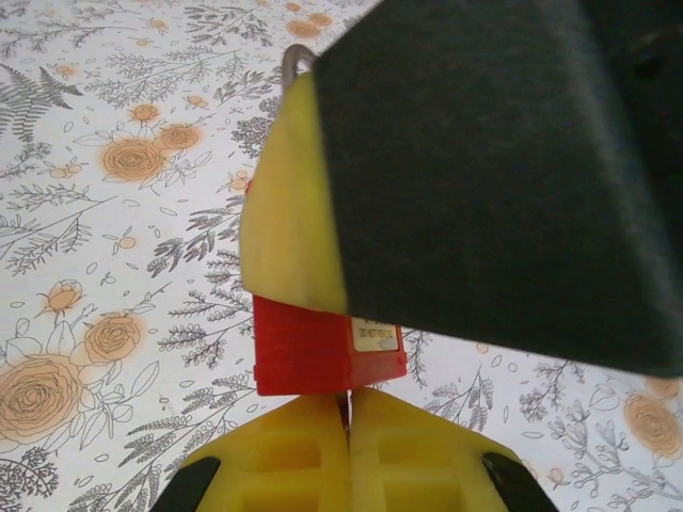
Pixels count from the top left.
Of the two, the spot at (x=168, y=31) and the spot at (x=74, y=490), which is closest to the camera? Reply in plain English. Answer: The spot at (x=74, y=490) is closer to the camera.
Which is the far one, the thin key at (x=344, y=401) or the spot at (x=478, y=416)? Reply in plain English. Answer: The farther one is the spot at (x=478, y=416).
please estimate depth for the spot at (x=424, y=280)
Reply in plain English. Answer: 4.5 cm.
Report the point-to-point distance between the spot at (x=168, y=31) and the spot at (x=424, y=280). Reply in plain English. Answer: Somewhere around 47.3 cm.
what depth is the spot at (x=33, y=18) at
Reply in plain English. Answer: The spot at (x=33, y=18) sits about 37.6 cm away.
Give me the range from the camera to the spot at (x=24, y=139). Reply in plain English. Answer: Looks like 29.1 cm.
